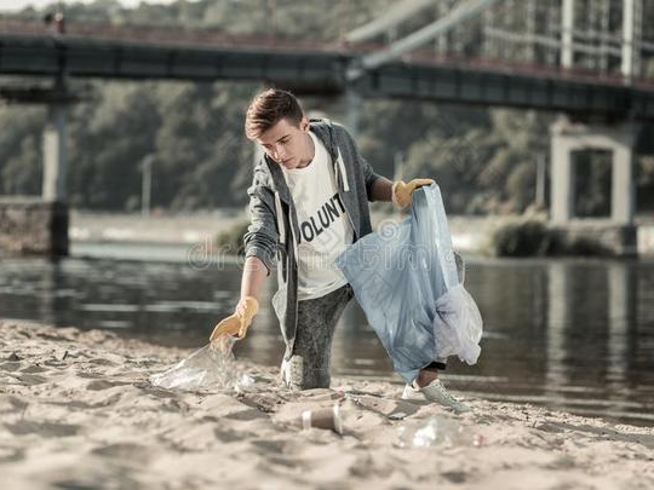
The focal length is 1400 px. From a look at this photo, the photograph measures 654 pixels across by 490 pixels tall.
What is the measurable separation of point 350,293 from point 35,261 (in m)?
37.4

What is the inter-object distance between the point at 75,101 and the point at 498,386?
41918 mm

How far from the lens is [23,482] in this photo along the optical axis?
360cm

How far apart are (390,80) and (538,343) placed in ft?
137

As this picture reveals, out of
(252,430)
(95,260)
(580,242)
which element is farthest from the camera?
(580,242)

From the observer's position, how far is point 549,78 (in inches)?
2301

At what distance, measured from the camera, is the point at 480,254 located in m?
58.4

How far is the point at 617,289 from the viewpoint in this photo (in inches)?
1209

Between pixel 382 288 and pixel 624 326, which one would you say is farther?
pixel 624 326

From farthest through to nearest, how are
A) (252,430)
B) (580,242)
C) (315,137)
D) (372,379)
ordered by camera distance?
(580,242)
(372,379)
(315,137)
(252,430)

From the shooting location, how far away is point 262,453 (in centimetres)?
444

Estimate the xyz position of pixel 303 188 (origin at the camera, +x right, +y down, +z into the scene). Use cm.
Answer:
(-10, -25, 622)

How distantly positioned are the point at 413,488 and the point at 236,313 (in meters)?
1.87

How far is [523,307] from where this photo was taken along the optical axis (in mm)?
22169

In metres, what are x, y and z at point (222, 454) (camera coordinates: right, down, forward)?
(-0.32, 0.65, 4.33)

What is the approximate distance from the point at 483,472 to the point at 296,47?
48873 mm

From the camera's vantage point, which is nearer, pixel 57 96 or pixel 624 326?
pixel 624 326

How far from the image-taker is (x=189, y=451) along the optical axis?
4.38 metres

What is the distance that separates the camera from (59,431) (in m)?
4.69

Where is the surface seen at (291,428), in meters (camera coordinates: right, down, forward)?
(-0.13, 0.68, 5.14)

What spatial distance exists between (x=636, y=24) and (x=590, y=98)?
28.3 ft

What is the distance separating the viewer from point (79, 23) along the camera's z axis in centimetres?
5359
